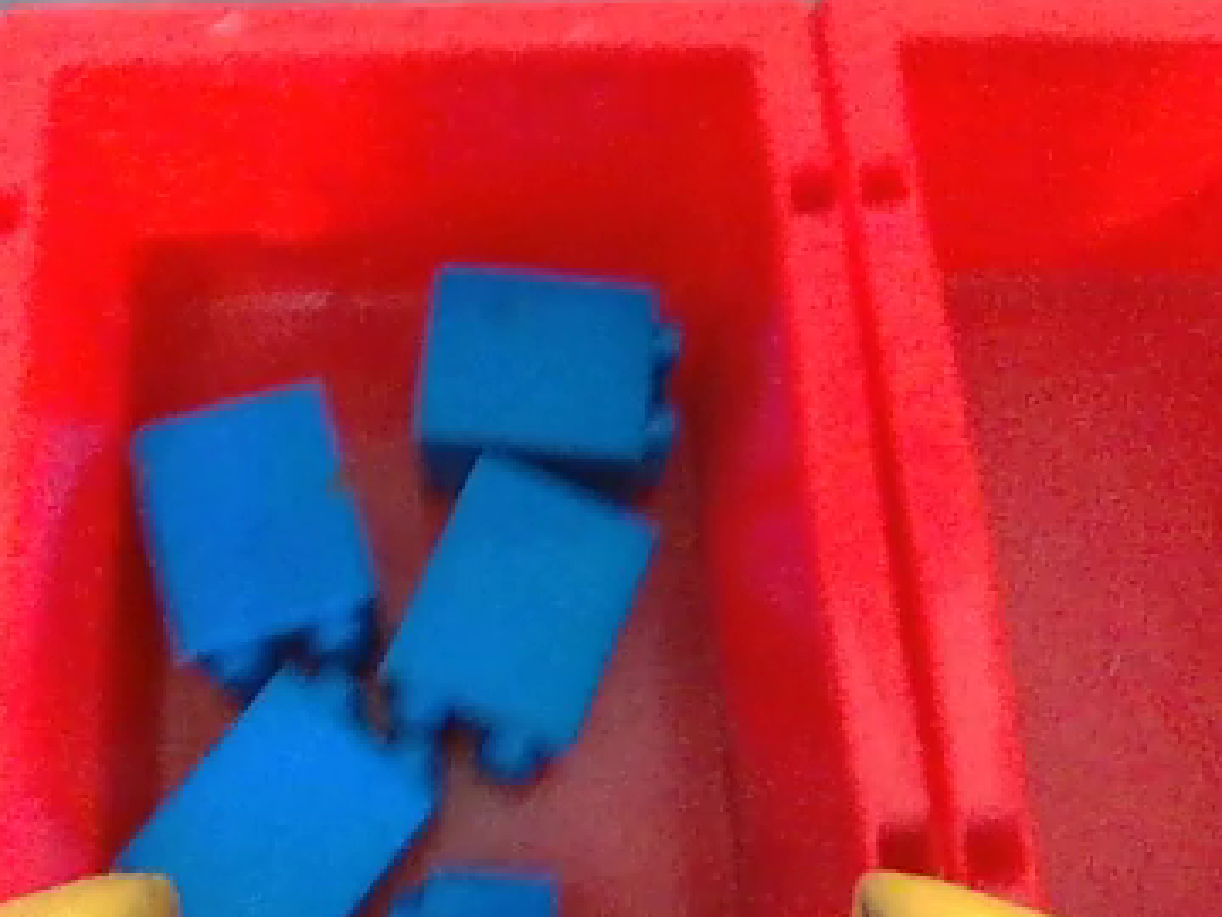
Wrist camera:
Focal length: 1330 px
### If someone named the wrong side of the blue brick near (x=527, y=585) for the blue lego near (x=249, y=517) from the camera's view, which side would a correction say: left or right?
Left.

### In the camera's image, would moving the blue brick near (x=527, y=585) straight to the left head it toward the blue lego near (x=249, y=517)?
Yes.

